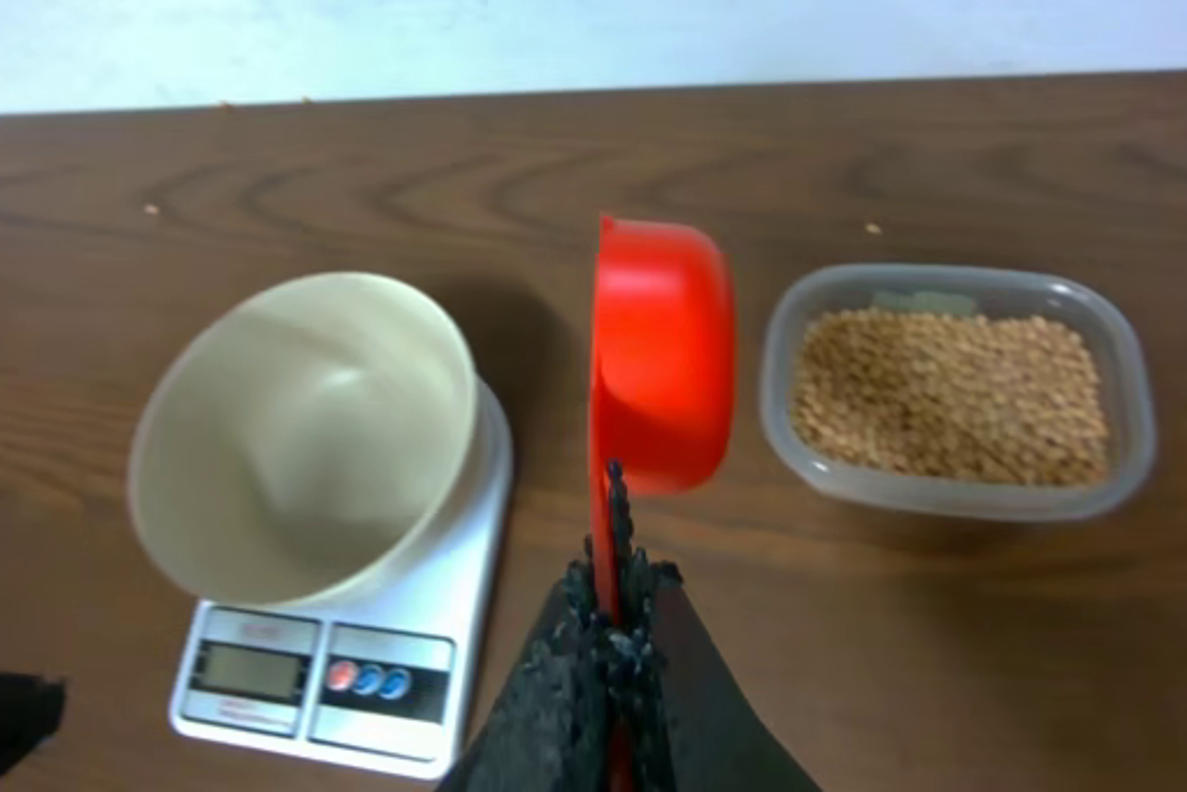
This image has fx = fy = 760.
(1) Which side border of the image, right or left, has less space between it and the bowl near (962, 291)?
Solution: right
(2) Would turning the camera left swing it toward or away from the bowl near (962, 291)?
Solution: away from
